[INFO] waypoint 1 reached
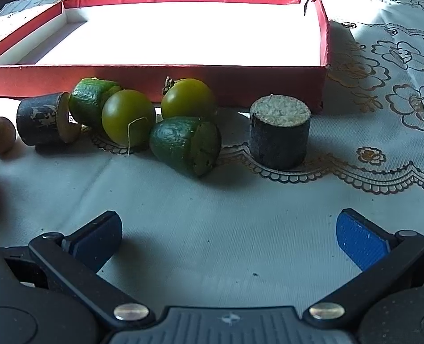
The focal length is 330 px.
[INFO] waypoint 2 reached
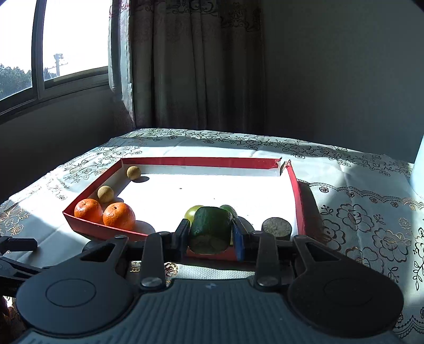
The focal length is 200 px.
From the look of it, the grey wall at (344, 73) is 80.0 centimetres from the camera.
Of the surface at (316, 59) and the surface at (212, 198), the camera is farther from the surface at (316, 59).
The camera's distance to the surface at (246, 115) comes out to 117.9 centimetres.
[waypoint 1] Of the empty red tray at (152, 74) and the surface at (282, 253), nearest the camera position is the surface at (282, 253).
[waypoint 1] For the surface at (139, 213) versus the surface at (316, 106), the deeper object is the surface at (316, 106).
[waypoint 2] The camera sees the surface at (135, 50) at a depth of 62.0 centimetres.
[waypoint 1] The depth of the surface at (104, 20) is 36.4 centimetres.
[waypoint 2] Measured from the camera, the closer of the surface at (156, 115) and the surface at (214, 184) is the surface at (214, 184).
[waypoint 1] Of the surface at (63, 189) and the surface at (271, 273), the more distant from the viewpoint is the surface at (63, 189).
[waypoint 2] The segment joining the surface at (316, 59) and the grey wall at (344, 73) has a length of 18.3 centimetres.
